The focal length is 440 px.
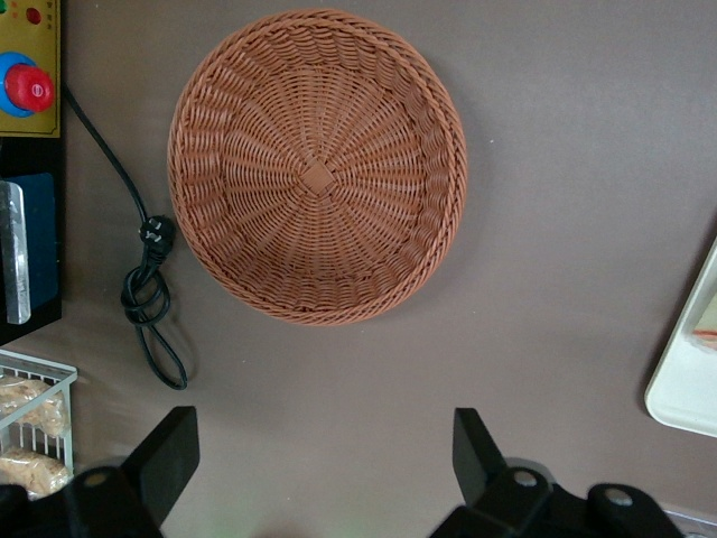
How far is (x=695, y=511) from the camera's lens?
50.2 centimetres

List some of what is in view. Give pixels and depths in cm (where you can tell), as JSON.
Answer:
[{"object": "tray", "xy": [690, 387], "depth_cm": 45.9}, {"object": "black cable", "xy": [152, 304]}, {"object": "reddish-brown wicker basket", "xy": [316, 169], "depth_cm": 44.5}]

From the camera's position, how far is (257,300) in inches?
17.88

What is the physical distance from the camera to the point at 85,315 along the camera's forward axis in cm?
55.7

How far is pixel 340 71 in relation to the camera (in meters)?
0.418

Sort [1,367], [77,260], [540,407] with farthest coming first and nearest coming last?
[1,367], [77,260], [540,407]

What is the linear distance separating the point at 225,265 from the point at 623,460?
0.501 meters

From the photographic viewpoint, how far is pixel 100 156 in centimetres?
49.2

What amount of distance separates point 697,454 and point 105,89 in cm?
76.6

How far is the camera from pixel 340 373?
524 millimetres

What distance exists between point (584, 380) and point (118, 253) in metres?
0.562

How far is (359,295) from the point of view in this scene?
0.451m

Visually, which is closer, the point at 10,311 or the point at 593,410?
the point at 10,311

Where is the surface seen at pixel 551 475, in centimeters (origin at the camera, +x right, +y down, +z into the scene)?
(22.8, 24.1, 51.8)

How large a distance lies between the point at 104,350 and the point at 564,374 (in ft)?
1.870

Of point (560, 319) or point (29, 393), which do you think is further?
point (29, 393)

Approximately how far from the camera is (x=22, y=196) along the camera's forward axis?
419 millimetres

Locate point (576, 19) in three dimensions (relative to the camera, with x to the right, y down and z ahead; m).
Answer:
(0.192, -0.228, 0.385)
